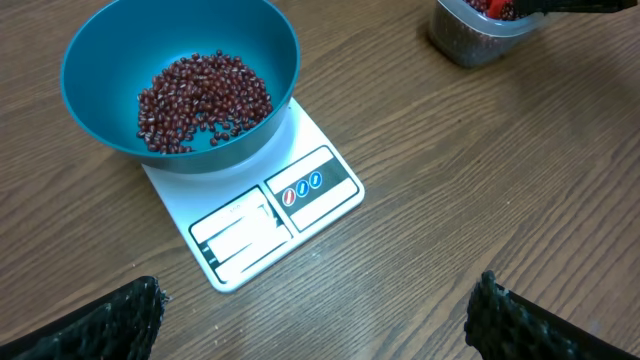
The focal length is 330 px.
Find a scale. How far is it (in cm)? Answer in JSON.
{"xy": [250, 209], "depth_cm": 27.4}
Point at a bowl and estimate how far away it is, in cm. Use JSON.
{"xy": [143, 33], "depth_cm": 27.9}
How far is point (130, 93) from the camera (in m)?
0.281
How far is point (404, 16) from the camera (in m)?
0.419
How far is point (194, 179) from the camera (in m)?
0.279
